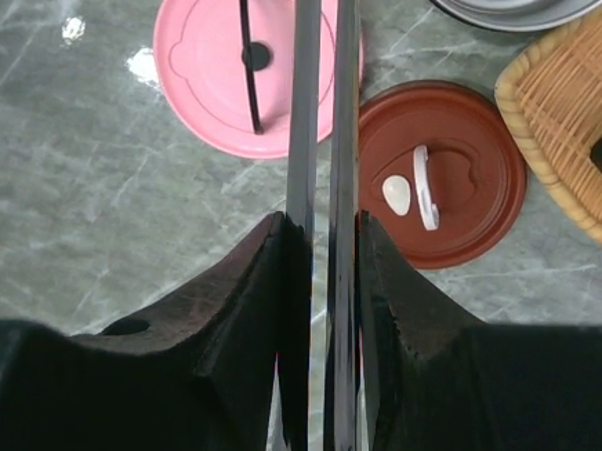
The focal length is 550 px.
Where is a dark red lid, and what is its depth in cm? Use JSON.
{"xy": [475, 162], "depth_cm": 31.7}
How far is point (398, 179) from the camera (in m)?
0.320
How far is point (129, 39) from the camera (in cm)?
33.3
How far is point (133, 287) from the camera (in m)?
0.384
